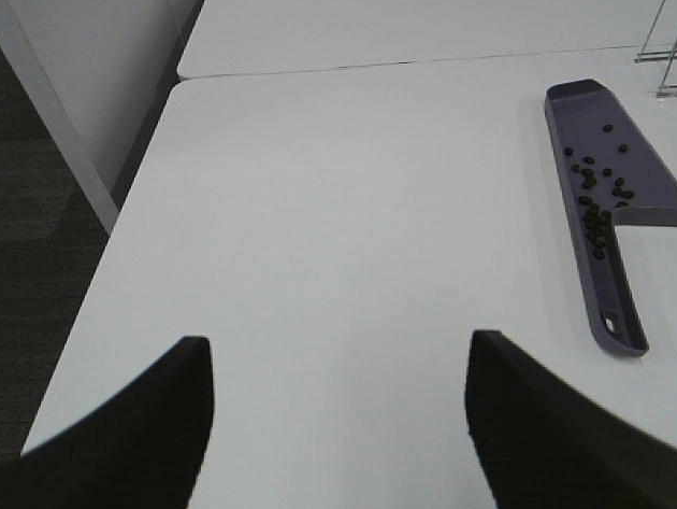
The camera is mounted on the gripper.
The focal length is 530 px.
Of the surface at (627, 387) and the surface at (632, 117), the camera is closer to the surface at (627, 387).
The real-world distance between the surface at (245, 194) and the surface at (627, 387) is approximately 14.4 in.
In this image, the depth of the surface at (218, 476) is roughly 14.0 in.
Looking through the camera, the surface at (171, 230) is about 20.0 in away.
The image puts the surface at (48, 265) at a depth of 62.0 in.
